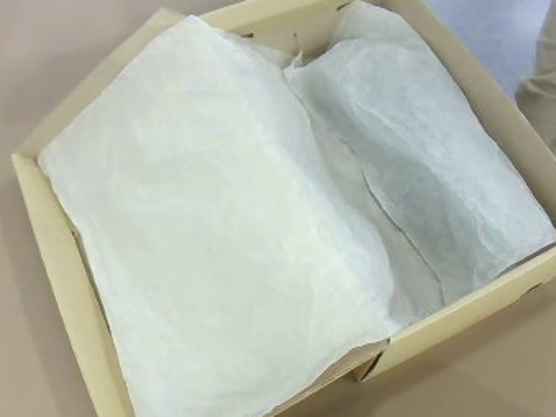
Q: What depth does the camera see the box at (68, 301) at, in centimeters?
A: The camera is 46.6 centimeters from the box at (68, 301).
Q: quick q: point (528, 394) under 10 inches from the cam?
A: No
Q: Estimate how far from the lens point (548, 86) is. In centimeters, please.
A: That's 62.1 centimeters.
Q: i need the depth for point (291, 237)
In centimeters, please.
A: Looks like 41.6 centimeters.
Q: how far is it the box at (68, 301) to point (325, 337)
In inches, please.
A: That's roughly 8.7 inches.
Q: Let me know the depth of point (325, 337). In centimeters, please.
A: Its depth is about 38.4 centimeters.
